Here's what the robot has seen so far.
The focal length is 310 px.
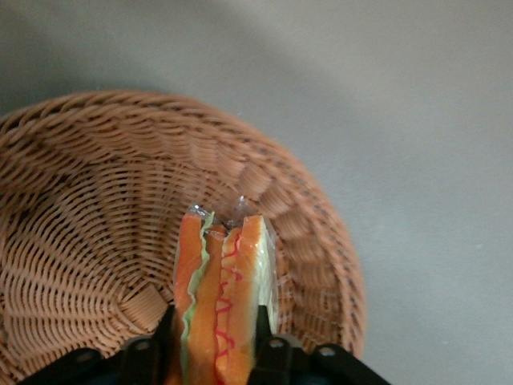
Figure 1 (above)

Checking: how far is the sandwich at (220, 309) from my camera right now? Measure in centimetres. Around 13.1 cm.
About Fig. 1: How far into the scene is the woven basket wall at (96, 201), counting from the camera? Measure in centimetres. Its depth is about 21.7 cm.
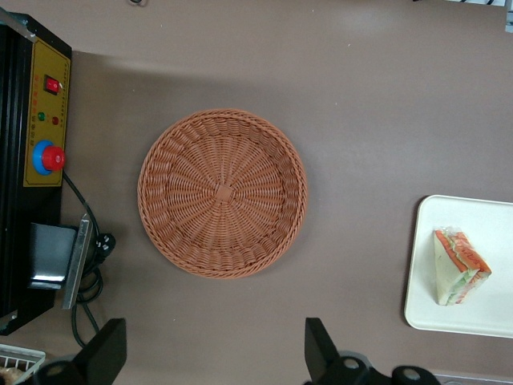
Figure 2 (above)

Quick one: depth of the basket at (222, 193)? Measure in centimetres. Depth: 57.2 cm.
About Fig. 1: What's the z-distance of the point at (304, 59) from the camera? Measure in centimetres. Its depth is about 23.2 cm.
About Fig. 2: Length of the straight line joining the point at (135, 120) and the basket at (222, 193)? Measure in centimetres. About 21.3 cm apart.
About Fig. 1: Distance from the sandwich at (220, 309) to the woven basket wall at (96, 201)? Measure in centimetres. Somewhere around 13.7 cm.
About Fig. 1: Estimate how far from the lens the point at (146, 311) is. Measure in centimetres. Somewhere near 22.7 cm.
